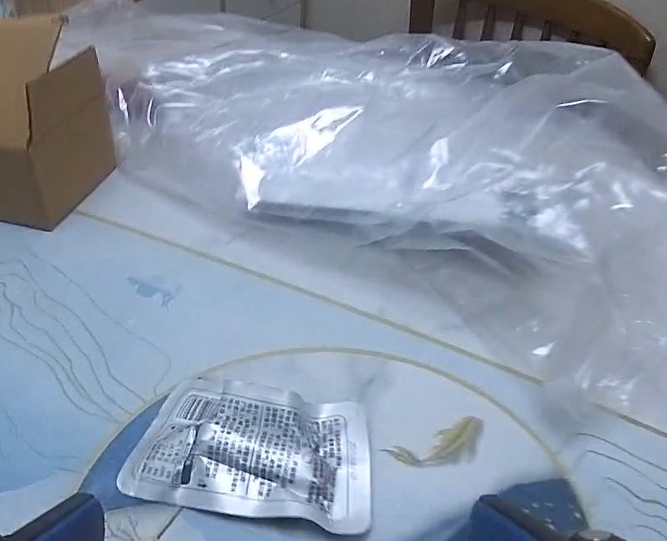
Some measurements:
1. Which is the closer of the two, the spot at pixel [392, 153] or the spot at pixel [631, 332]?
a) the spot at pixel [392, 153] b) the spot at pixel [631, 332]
b
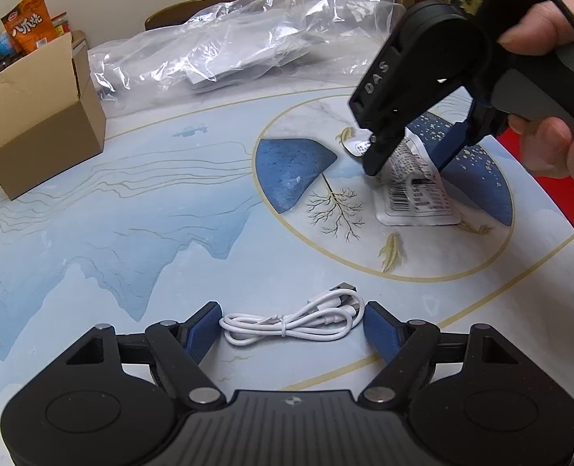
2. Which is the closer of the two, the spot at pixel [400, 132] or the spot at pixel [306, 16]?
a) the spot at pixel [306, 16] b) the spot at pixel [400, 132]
b
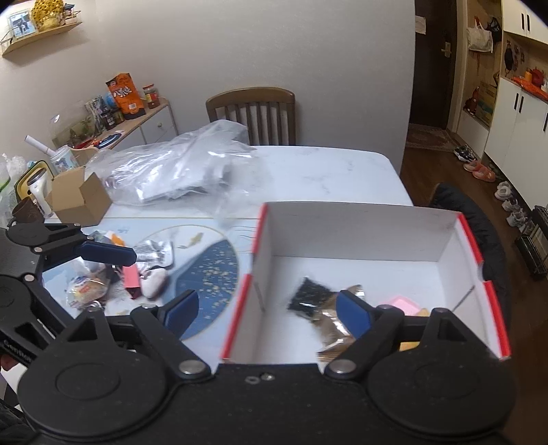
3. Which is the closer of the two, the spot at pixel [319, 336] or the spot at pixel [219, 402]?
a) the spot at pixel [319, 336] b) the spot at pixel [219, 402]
b
